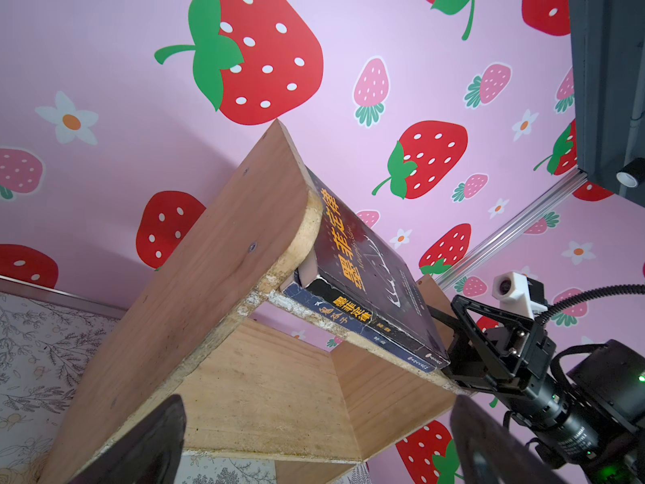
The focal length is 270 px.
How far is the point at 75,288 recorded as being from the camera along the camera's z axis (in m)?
0.50

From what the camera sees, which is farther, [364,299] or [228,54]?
[228,54]

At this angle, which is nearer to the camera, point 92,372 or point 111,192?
point 92,372

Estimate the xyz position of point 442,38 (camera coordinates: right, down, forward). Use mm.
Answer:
(197, -311, 465)

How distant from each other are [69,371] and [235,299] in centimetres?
43.7

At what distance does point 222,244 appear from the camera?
0.25 meters

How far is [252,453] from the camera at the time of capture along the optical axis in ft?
1.03

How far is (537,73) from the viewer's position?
0.56 m

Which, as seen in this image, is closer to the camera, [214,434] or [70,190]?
[214,434]

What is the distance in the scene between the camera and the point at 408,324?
245 millimetres

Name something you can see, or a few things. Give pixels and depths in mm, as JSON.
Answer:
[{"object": "thin navy book", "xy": [346, 321], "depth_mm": 202}]

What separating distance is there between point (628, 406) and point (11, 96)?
738 mm

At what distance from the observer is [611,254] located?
668 mm

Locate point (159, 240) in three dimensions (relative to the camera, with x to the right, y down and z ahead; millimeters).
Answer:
(-306, -2, 505)

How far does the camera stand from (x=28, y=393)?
363 mm

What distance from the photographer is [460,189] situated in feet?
2.25

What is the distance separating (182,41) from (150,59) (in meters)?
0.05

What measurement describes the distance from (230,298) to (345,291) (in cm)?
8.0
